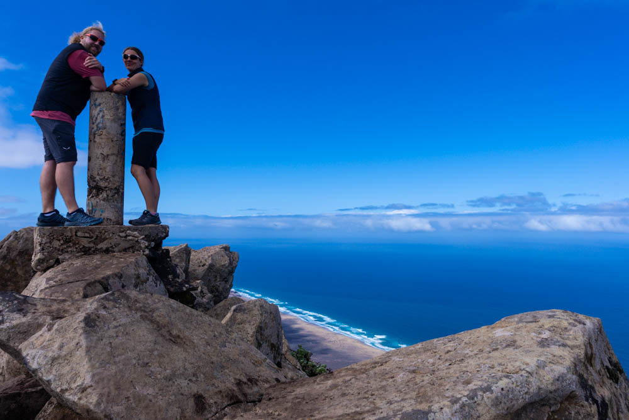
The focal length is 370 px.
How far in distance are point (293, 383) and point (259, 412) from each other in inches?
28.7

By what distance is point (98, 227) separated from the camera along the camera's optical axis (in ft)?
22.8

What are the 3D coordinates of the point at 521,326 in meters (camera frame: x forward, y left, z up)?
(3.67, -2.05, -1.15)

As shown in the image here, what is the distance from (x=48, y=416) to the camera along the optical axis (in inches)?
149

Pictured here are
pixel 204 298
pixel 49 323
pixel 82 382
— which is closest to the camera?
pixel 82 382

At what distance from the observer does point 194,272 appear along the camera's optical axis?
1383 centimetres

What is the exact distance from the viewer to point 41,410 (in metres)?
4.14

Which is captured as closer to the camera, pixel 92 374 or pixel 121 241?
pixel 92 374

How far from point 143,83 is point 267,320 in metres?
5.55

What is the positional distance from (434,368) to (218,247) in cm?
1346

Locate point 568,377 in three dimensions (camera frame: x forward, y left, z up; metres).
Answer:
(2.82, -1.93, -1.27)

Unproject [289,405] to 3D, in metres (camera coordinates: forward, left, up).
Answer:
(3.38, 0.23, -1.78)

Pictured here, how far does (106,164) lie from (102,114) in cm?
99

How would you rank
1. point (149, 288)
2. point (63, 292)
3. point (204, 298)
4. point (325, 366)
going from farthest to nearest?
1. point (325, 366)
2. point (204, 298)
3. point (149, 288)
4. point (63, 292)

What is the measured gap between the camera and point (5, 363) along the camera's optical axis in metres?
5.38

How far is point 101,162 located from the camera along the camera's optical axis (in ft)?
25.0

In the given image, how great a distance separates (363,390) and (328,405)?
354 millimetres

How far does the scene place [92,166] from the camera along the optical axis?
764 cm

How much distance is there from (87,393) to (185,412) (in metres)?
0.83

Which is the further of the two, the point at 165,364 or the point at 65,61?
the point at 65,61

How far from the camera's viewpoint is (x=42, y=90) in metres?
6.84

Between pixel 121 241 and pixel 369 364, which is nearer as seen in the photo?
pixel 369 364

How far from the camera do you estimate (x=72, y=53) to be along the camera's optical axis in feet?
22.6
